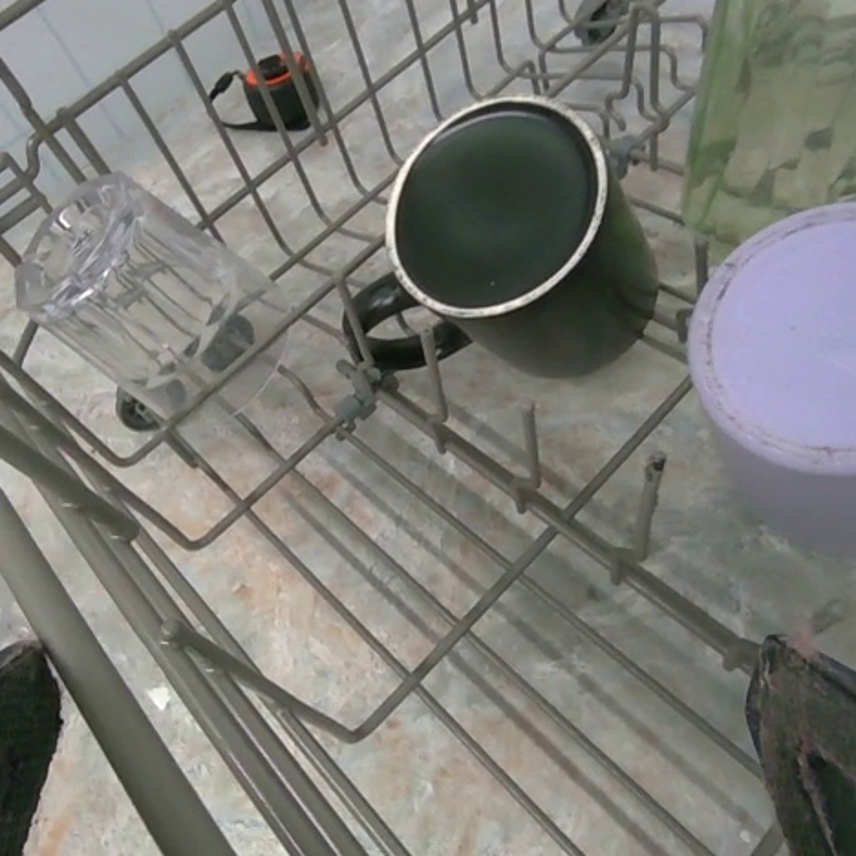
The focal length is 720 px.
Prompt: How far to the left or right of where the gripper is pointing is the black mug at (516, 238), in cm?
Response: 3.9 centimetres to the right

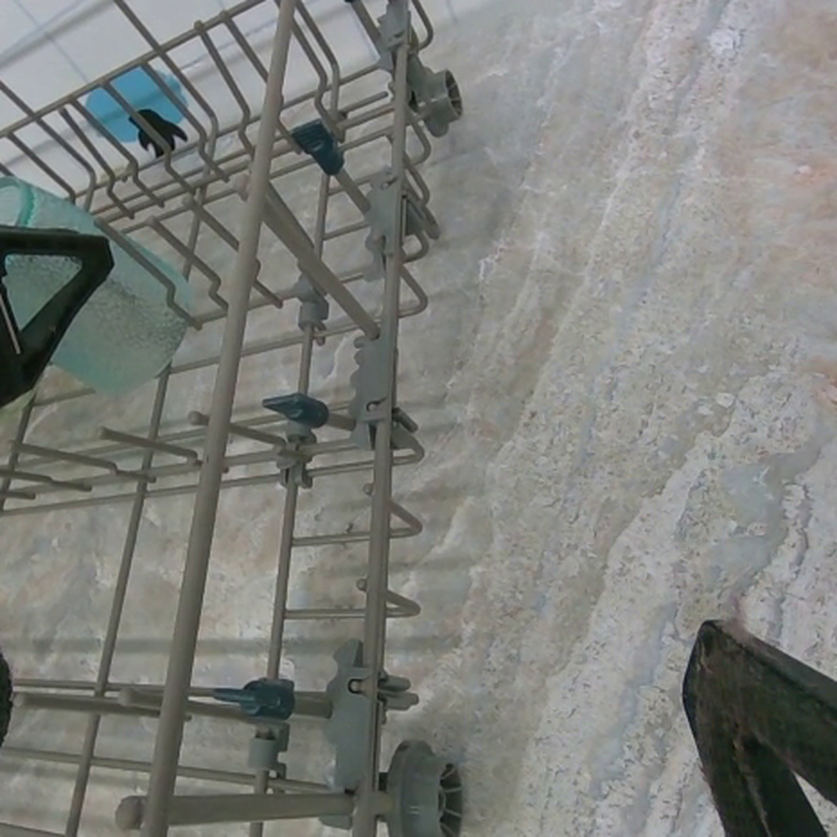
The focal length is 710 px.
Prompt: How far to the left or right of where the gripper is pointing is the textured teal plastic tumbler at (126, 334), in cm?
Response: 10.0 centimetres to the left

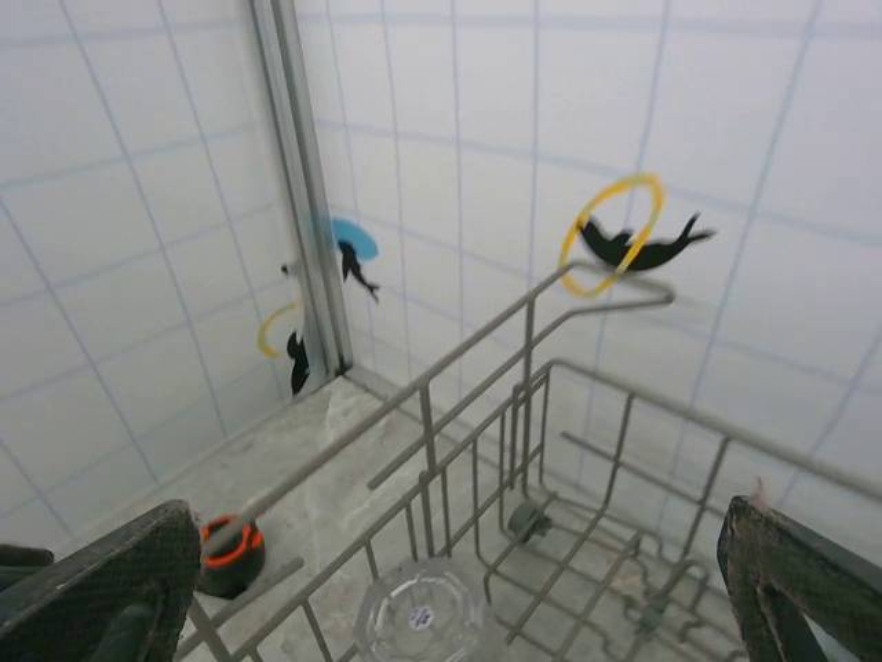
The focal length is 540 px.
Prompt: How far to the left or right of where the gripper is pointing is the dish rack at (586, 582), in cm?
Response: 10.2 centimetres to the right

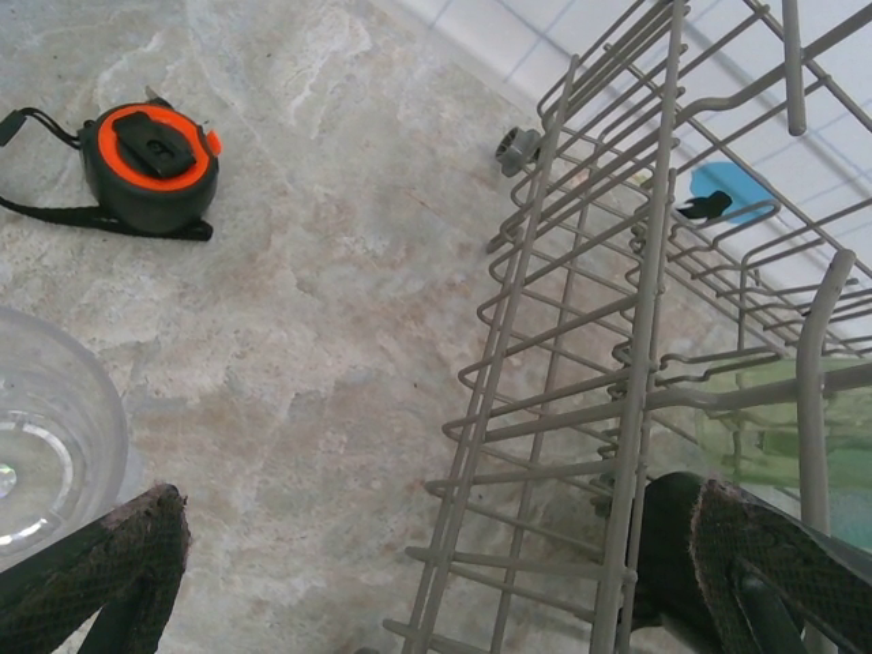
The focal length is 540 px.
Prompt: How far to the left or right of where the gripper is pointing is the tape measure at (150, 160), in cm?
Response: 12.6 centimetres to the left

